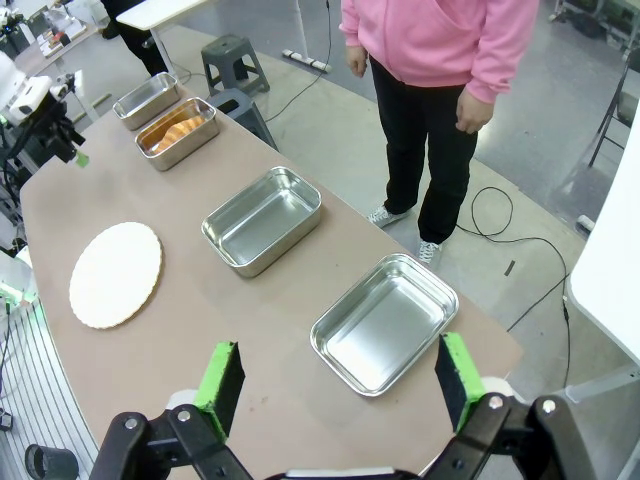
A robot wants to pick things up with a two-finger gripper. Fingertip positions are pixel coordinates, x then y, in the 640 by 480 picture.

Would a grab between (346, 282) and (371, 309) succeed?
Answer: Yes

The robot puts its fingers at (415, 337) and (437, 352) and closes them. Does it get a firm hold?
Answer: Yes

